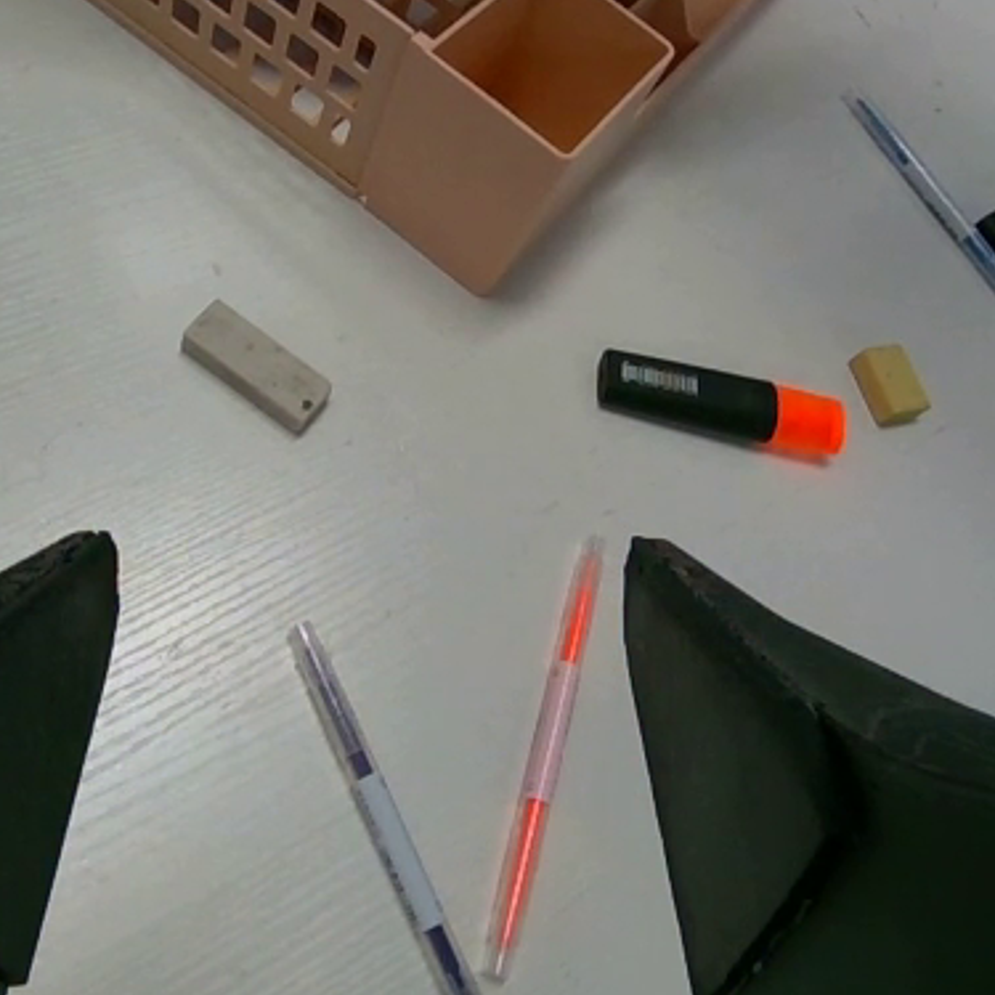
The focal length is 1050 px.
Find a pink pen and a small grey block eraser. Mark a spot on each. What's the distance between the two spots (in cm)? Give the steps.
Pink pen: at (585, 590), depth ≈ 38.0 cm
Small grey block eraser: at (218, 340), depth ≈ 37.4 cm
Difference across the image ≈ 16.0 cm
Depth difference = 38.0 - 37.4 = 0.6 cm
Distance = √(difference across the image² + depth difference²) = √(16.0² + 0.6²) = 16.0 cm
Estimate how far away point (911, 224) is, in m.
0.520
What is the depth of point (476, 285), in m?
0.421
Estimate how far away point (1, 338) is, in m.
0.364
